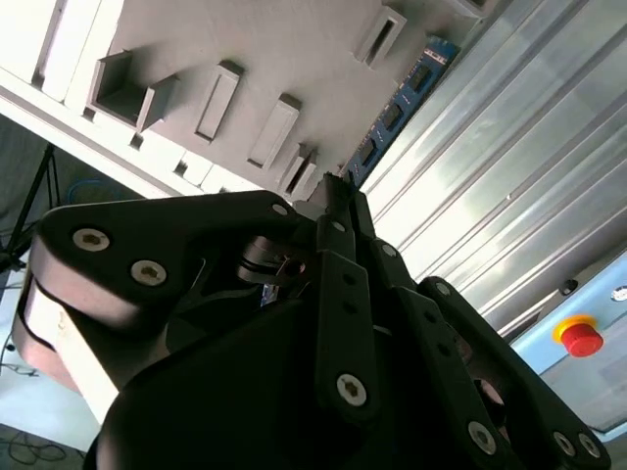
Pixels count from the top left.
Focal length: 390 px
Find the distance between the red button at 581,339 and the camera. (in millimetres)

The red button at 581,339 lies at roughly 322 mm from the camera.

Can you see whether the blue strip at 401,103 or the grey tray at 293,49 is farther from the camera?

Of the blue strip at 401,103 and the grey tray at 293,49, the more distant from the viewpoint is the grey tray.

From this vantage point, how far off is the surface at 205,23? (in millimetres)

The surface at 205,23 lies at roughly 257 mm from the camera.

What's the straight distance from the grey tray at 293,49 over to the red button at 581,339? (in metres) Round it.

The straight-line distance between the grey tray at 293,49 and the red button at 581,339 is 0.33 m.

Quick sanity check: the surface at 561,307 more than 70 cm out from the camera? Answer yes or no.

no

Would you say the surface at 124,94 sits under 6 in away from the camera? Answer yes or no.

no

